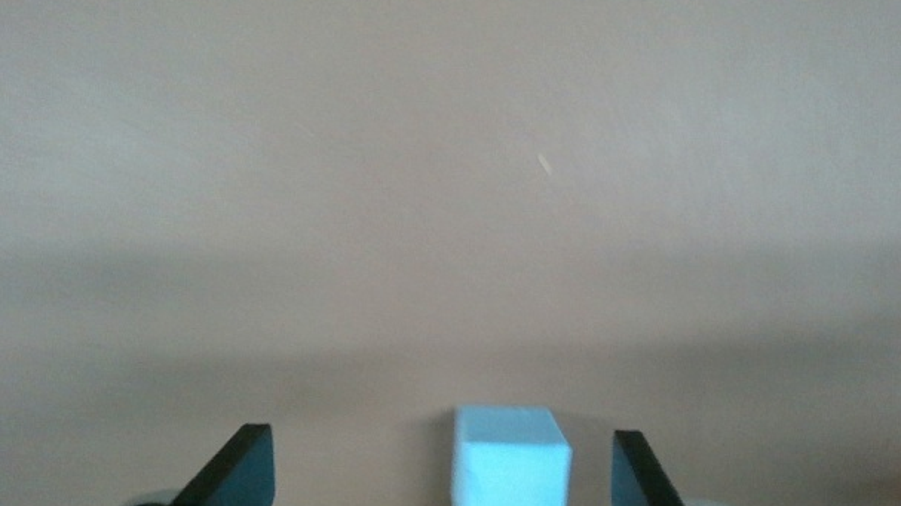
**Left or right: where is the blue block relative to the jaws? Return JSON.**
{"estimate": "right"}

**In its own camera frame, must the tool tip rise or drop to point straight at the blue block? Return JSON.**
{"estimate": "down"}

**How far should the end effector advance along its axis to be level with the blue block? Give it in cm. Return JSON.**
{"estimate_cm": 14.0}

